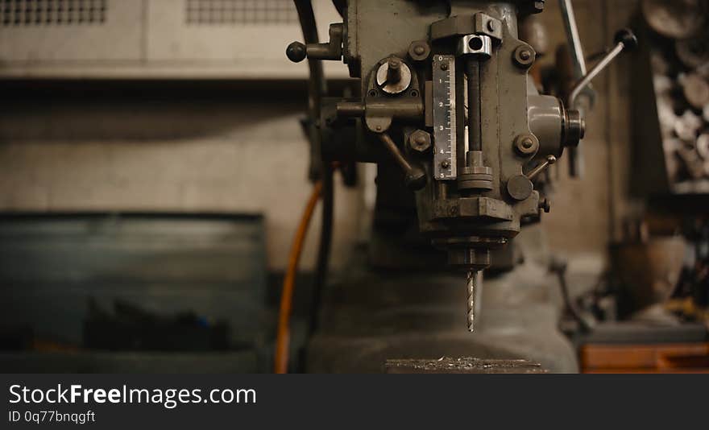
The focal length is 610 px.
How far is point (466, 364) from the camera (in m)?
0.750
